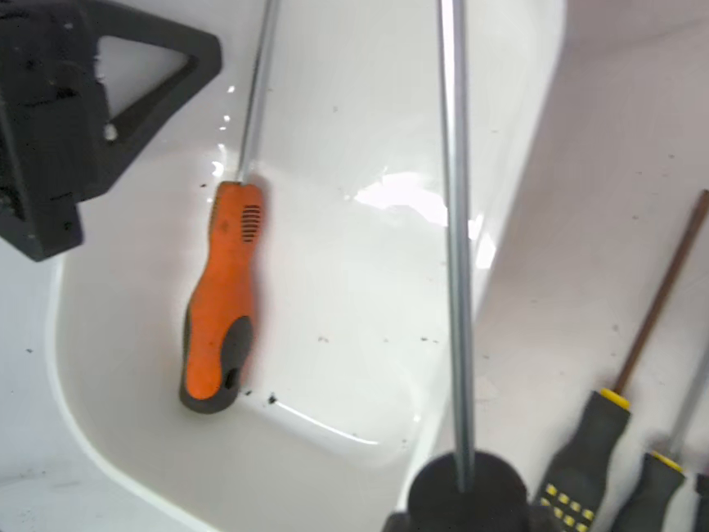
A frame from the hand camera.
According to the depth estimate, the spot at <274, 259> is 288 mm from the camera.
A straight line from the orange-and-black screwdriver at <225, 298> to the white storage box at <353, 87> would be 109 mm long.
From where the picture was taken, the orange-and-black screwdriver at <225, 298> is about 275 mm away.
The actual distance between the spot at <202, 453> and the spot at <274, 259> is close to 88 mm.
